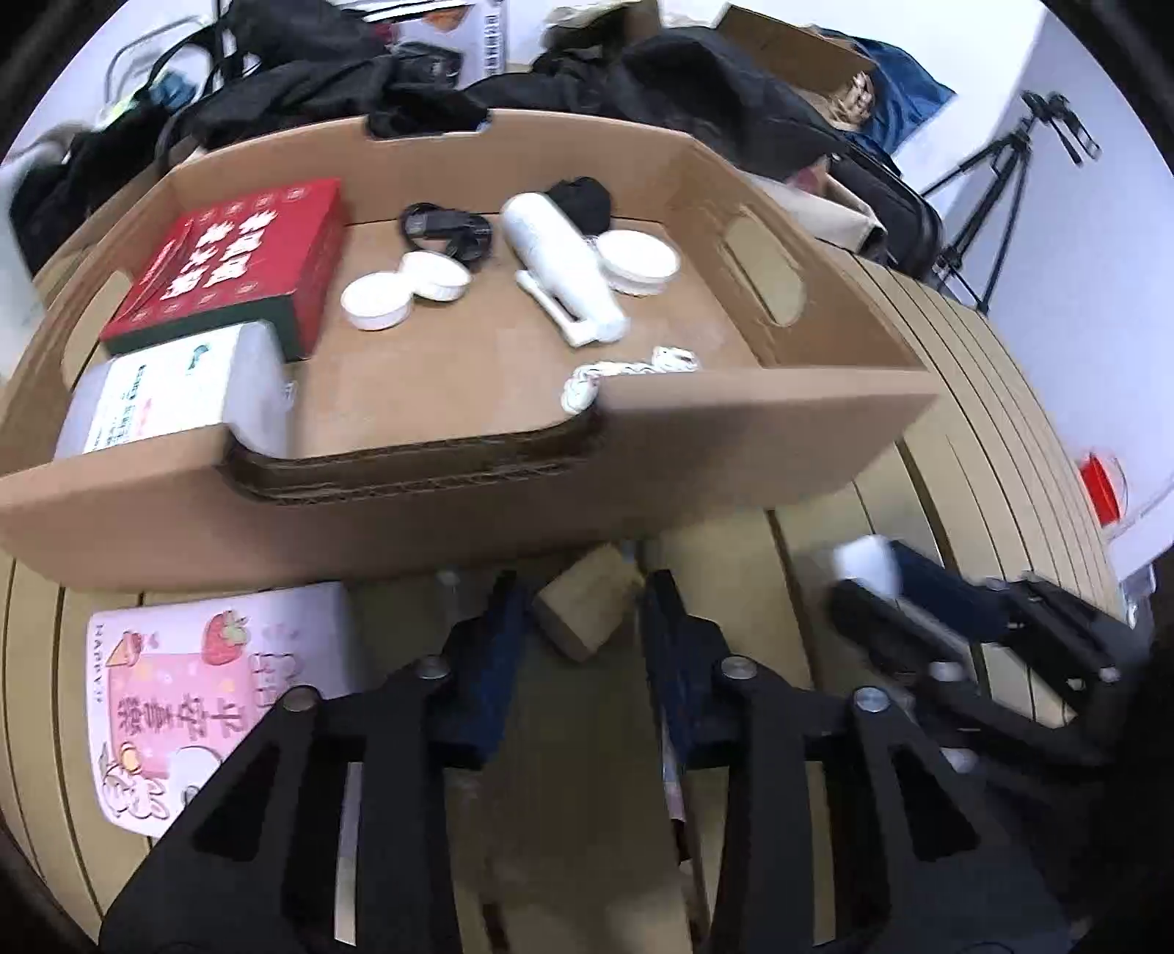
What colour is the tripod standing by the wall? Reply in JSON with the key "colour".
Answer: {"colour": "black"}
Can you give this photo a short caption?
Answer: Gripper at a block beside a cardboard tray
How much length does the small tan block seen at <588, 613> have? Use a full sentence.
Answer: The longest visible dimension of the small tan block seen at <588, 613> is 31 millimeters.
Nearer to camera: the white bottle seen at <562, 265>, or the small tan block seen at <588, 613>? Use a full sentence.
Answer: Between the white bottle seen at <562, 265> and the small tan block seen at <588, 613>, the one that comes first in depth is the small tan block.
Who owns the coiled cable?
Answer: Can't tell from the photo.
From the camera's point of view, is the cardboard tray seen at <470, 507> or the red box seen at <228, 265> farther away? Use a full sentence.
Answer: In terms of distance to the camera, between the red box seen at <228, 265> and the cardboard tray seen at <470, 507> the larger belongs to the red box.
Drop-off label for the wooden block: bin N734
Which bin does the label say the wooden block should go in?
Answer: The label says it should go in bin N734.
